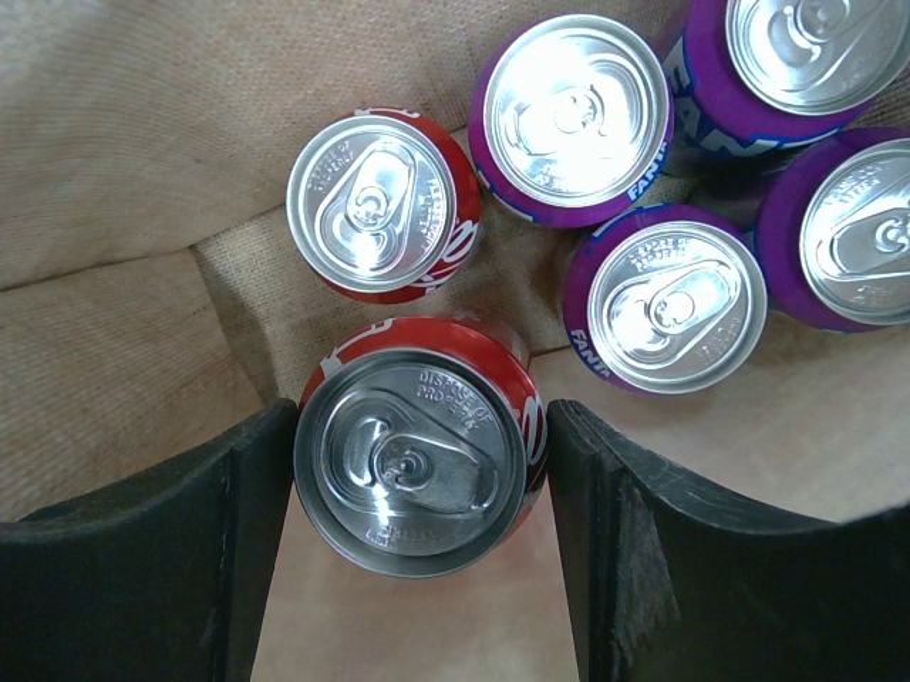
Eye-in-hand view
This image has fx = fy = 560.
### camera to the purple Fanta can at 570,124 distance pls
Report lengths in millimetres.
About 164 millimetres

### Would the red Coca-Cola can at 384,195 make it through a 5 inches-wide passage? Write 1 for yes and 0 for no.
1

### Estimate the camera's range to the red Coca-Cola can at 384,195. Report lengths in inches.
About 6.7 inches

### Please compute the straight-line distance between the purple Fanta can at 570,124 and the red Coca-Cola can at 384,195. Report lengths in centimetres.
About 5.9 centimetres

